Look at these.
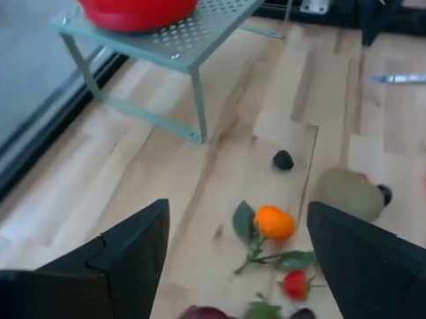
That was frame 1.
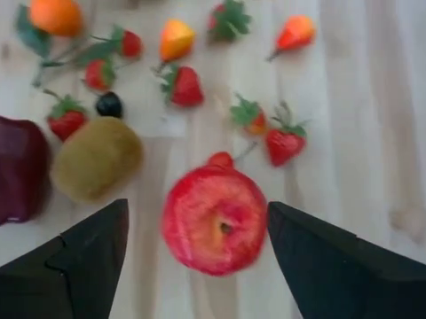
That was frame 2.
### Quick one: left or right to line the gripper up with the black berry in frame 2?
Left.

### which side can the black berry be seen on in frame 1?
Right.

